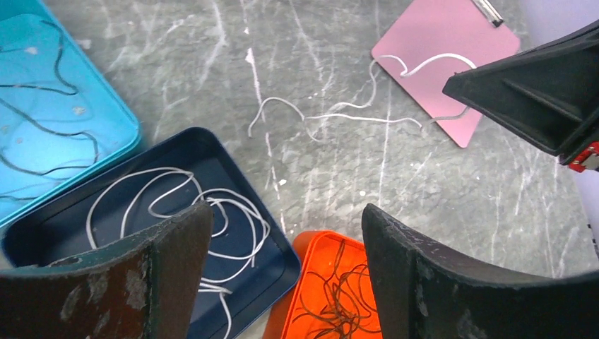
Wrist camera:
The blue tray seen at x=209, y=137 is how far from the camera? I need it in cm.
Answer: Estimated at 30.3 centimeters.
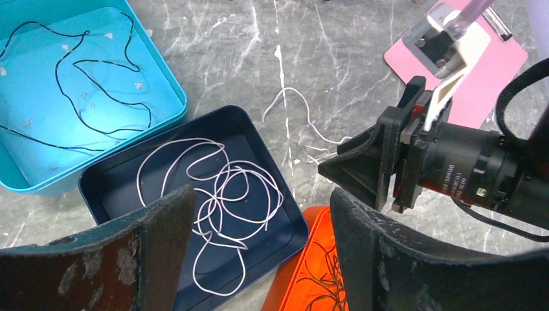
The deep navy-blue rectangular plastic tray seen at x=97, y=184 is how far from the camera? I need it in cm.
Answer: Estimated at 30.3 centimeters.
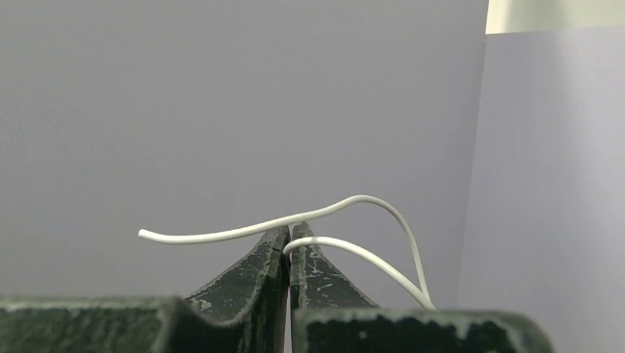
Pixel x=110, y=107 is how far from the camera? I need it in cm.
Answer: Estimated at 54.3 centimeters.
